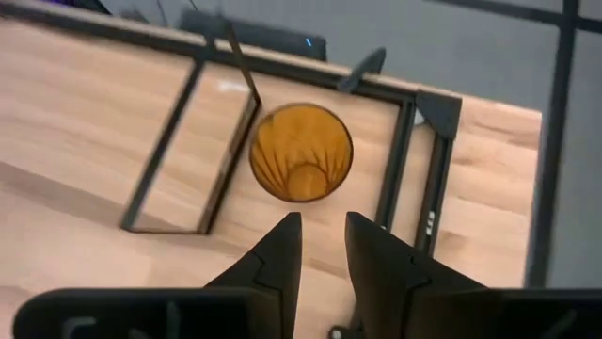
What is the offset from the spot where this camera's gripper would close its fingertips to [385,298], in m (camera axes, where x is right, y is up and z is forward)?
(0.009, -0.011, -0.038)

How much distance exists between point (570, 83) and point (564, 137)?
256 millimetres

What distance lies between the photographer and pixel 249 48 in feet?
1.525

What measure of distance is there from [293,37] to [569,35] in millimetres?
1291

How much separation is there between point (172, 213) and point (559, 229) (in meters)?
1.356

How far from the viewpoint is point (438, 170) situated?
15.44 inches

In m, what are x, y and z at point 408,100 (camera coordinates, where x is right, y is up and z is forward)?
(0.149, 0.097, 0.416)

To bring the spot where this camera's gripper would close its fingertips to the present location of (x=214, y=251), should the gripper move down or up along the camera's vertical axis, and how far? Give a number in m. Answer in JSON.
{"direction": "down", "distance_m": 0.087}

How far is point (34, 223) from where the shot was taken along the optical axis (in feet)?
1.392

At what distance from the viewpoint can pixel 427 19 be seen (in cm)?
137.5

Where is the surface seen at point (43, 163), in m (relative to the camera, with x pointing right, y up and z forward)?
(-0.339, 0.011, 0.400)

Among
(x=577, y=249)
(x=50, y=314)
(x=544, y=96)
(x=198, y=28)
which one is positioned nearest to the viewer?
(x=50, y=314)

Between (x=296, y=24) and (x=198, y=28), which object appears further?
(x=296, y=24)

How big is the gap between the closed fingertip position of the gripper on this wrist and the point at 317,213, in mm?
301

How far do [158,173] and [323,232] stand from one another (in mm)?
224

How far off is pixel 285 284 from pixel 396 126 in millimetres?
392

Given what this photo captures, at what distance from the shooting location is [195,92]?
16.31 inches

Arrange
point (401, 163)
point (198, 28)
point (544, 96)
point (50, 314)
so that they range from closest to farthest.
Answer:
point (50, 314) < point (401, 163) < point (198, 28) < point (544, 96)

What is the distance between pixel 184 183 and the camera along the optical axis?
381 millimetres

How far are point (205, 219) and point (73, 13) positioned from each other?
0.416 meters

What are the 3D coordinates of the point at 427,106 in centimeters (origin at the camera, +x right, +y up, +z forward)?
(17.1, 8.6, 40.7)

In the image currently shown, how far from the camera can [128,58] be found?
434 millimetres

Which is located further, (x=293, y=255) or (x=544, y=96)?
(x=544, y=96)

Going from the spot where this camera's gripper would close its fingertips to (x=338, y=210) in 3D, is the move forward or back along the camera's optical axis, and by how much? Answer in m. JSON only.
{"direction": "forward", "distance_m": 0.298}

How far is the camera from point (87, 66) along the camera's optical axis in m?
0.433

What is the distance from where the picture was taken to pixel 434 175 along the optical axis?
0.394m

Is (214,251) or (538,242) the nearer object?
(214,251)
